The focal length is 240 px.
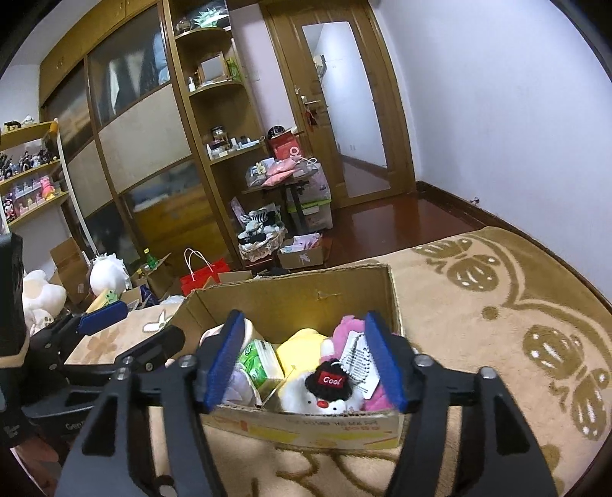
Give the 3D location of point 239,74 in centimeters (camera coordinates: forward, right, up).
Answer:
(111.7, -40.9, 111.6)

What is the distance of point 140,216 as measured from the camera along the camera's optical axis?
132.4cm

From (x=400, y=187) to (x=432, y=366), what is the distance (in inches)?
84.09

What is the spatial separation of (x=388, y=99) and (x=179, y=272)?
2113 millimetres

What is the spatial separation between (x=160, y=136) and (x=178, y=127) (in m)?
0.13

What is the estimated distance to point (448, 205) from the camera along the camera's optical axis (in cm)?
154.1

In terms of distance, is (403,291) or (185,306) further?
(403,291)

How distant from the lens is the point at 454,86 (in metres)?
0.95

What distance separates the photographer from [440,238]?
126.0 centimetres

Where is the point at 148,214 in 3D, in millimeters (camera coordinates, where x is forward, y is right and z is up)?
(1333, -1060, 269)

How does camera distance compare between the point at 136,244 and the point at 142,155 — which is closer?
the point at 142,155

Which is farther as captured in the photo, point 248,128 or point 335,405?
point 248,128

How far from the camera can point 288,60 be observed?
54.20 inches

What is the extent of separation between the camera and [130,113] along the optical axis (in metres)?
0.94

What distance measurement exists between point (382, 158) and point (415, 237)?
891 millimetres

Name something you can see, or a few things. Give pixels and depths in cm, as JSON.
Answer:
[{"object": "beige blanket", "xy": [497, 306], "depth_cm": 23.0}, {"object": "box", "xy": [295, 294], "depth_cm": 25.6}]

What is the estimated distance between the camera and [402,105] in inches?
62.13

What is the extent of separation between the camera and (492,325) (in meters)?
0.21
